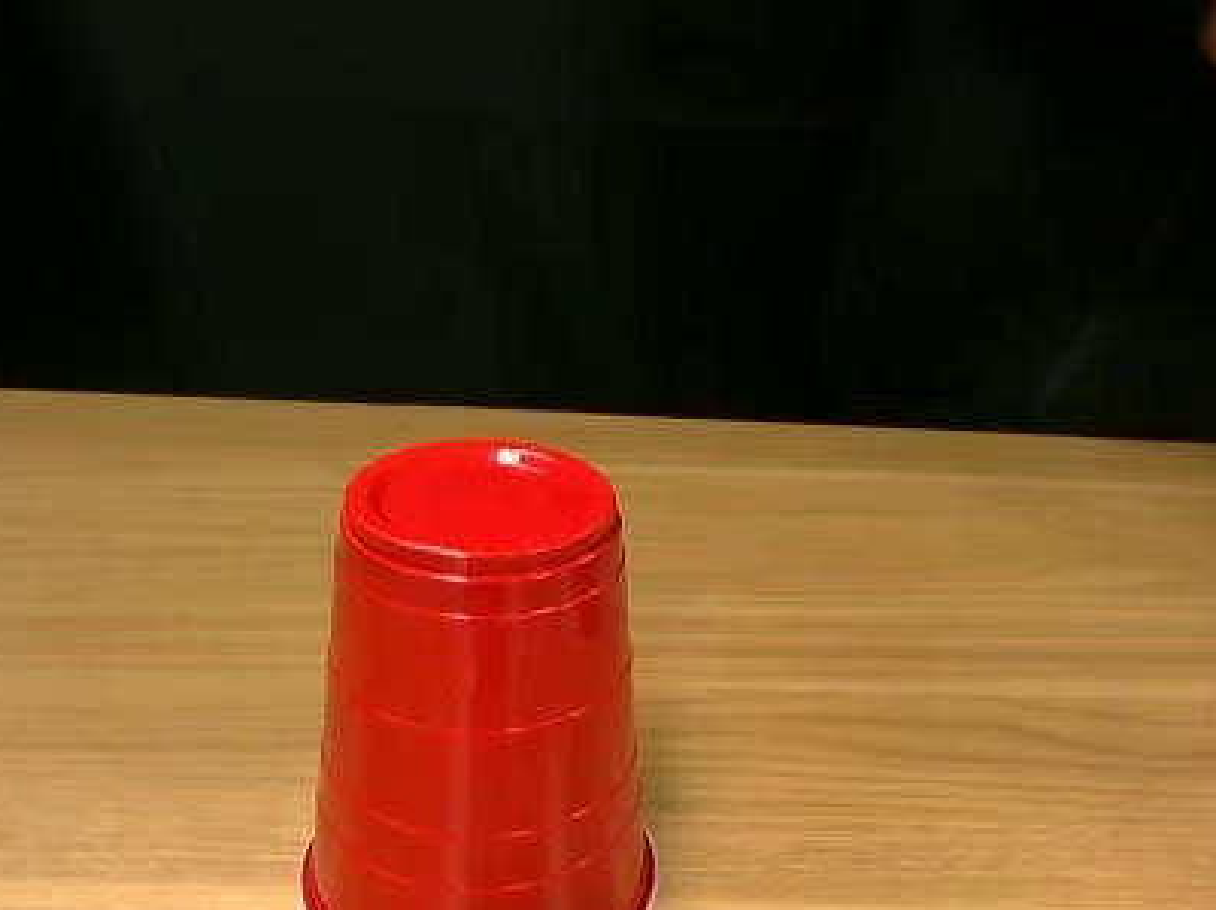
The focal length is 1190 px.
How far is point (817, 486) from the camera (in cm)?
55.8
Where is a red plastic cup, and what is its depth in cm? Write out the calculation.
Pixel: (477, 859)
Edge pixels: (325, 720), (632, 720)
Span in the image = 632 − 325 = 307 px
Real span ≈ 7.1 cm
Depth = focal length × real span ÷ span in the image = 1190 × 7.1 ÷ 307 = 27.5 cm
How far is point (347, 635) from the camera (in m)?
0.26
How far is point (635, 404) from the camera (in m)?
0.69
